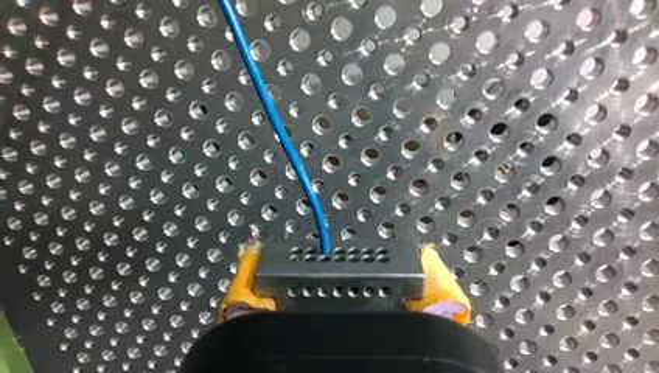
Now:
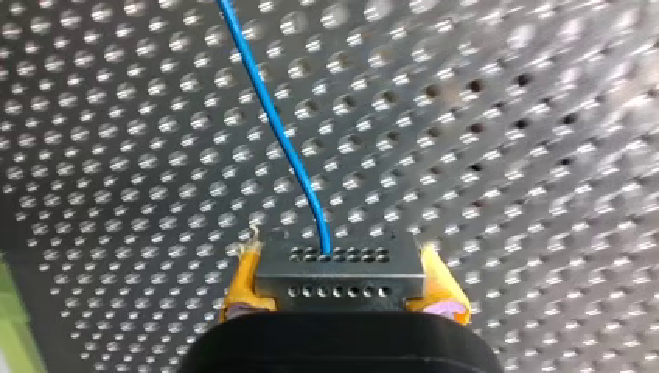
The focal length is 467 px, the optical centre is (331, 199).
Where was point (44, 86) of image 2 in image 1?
[41, 128]
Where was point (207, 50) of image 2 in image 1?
[212, 75]
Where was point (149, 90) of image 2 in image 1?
[156, 121]
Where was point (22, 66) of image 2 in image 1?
[16, 110]
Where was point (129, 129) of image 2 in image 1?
[134, 166]
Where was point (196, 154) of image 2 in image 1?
[207, 185]
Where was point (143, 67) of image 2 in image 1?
[145, 100]
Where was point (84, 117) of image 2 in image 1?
[85, 157]
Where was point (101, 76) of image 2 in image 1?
[101, 113]
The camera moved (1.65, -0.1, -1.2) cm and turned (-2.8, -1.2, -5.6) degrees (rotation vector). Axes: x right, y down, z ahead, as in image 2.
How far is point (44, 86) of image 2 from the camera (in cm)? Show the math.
In image 1: (41, 128)
Lens distortion: small
Without the rotation = (41, 128) rotated by (2.8, 1.2, 5.6) degrees = (61, 78)
Disparity in x = 61 - 44 = 17 px
Pixels from centre = 61 - 331 = -270 px
Depth = (focal length * move right - pixels from centre * move ahead) / disparity = (467 * 1.65 - (-270) * (-1.2)) / 17 = (770.55 - 324) / 17 = 446.55 / 17 = 26.3 cm
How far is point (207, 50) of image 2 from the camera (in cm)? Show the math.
In image 1: (212, 75)
Lens distortion: small
Without the rotation = (212, 75) rotated by (2.8, 1.2, 5.6) degrees = (235, 40)
Disparity in x = 235 - 207 = 28 px
Pixels from centre = 235 - 331 = -96 px
Depth = (focal length * move right - pixels from centre * move ahead) / disparity = (467 * 1.65 - (-96) * (-1.2)) / 28 = (770.55 - 115.2) / 28 = 655.35 / 28 = 23.4 cm
